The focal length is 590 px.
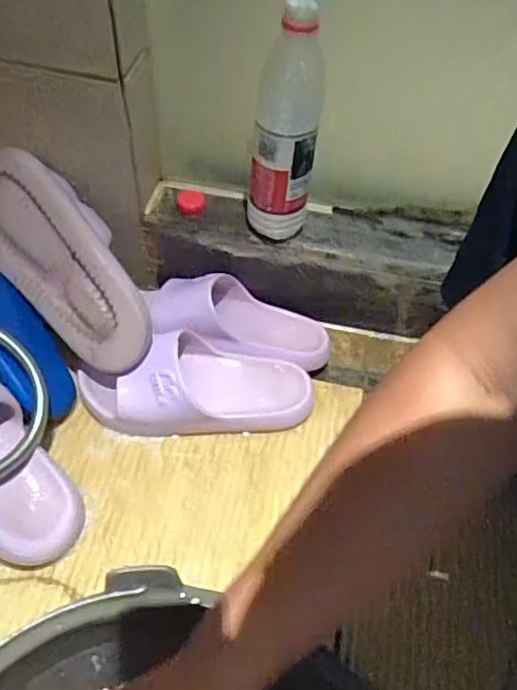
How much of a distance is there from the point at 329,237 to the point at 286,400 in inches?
7.43

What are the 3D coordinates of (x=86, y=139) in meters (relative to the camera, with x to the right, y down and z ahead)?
(-0.169, -0.201, 0.596)

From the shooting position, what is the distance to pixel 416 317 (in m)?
0.685

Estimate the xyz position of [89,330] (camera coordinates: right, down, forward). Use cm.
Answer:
(-16.7, -1.4, 58.6)

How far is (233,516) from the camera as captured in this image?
56.5 cm

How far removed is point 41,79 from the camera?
0.551 meters

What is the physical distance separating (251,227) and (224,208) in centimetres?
4.5

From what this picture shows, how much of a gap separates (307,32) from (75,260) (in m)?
0.291

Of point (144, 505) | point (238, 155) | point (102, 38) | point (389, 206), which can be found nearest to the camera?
point (102, 38)

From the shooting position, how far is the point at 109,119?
0.578m

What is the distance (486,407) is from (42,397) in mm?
418

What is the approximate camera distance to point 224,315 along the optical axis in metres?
0.689

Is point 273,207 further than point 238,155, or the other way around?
point 238,155

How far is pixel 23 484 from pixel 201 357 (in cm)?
21.3

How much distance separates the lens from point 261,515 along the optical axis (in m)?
0.564

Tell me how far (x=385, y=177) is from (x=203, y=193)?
0.652ft

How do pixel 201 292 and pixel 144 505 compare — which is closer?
pixel 144 505

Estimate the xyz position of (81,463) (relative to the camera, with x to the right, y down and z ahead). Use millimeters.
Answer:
(-177, 119, 582)

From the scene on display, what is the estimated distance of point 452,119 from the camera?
580 mm

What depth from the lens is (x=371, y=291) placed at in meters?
0.682

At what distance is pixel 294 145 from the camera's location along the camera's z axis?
1.887 feet

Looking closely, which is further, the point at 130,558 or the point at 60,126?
the point at 60,126

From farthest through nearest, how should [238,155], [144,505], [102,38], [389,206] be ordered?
[238,155] > [389,206] > [144,505] > [102,38]
